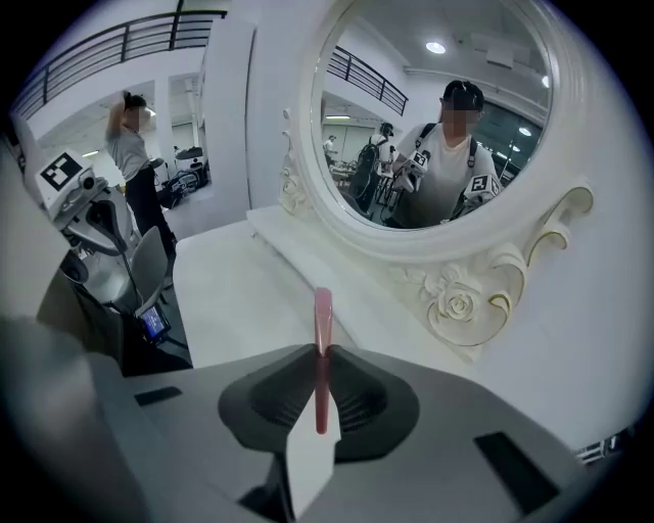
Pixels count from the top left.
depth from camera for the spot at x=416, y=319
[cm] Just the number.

26.1

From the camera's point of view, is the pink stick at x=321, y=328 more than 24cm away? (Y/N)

N

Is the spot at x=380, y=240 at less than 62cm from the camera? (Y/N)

Y

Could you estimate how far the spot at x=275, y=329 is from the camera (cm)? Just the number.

31.5

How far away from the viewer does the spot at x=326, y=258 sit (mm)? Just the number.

367

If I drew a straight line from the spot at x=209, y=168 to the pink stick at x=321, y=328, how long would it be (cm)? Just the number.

114.6

